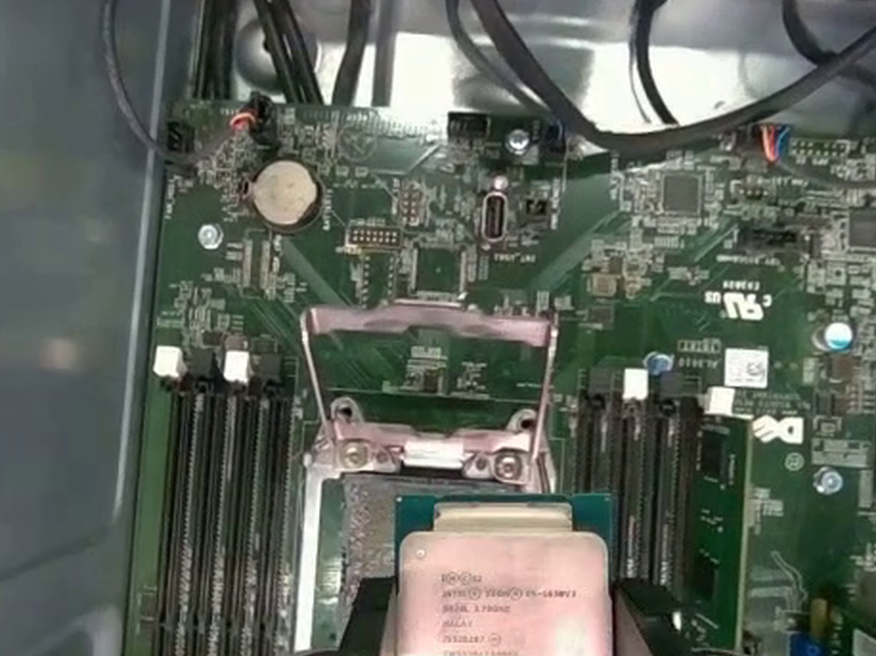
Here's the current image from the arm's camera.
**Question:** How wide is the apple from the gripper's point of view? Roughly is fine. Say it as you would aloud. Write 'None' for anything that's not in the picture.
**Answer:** None

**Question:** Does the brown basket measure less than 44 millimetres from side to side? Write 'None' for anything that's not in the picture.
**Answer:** None

